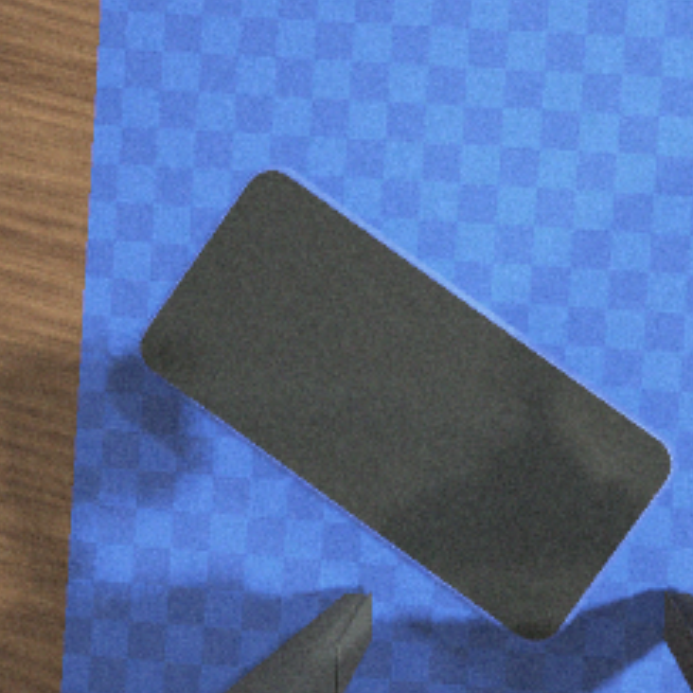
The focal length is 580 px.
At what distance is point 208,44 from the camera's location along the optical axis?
0.618ft

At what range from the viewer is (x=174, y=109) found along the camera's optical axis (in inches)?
7.53

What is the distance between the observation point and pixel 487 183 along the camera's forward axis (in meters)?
0.160

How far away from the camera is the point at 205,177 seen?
0.187 m

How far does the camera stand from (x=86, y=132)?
0.656 feet

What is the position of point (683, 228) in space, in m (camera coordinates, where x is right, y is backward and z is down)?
(0.094, -0.141, -0.033)

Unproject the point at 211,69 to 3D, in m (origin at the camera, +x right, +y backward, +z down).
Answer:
(-0.032, -0.188, -0.078)

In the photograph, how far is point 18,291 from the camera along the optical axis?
205 millimetres

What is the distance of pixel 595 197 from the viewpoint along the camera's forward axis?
0.492 ft

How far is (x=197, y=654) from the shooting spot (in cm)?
18.4

